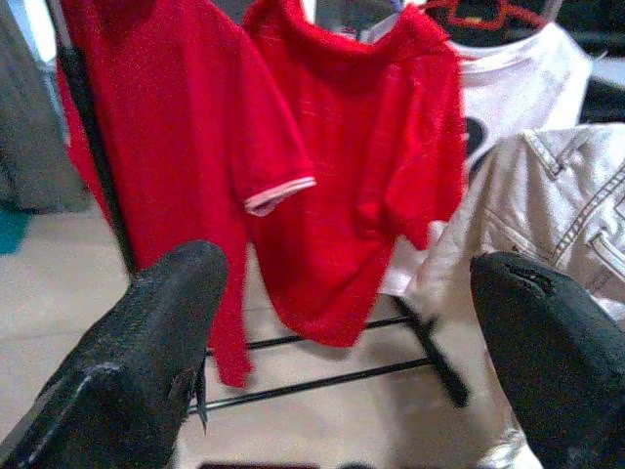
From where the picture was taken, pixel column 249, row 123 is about 17.4 inches away.
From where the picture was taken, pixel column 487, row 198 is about 18.2 inches away.
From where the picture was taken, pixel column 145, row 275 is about 3.1 inches away.
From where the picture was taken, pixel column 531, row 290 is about 3.0 inches away.
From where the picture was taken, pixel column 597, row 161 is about 14.5 inches away.
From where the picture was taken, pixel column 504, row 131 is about 24.9 inches away.
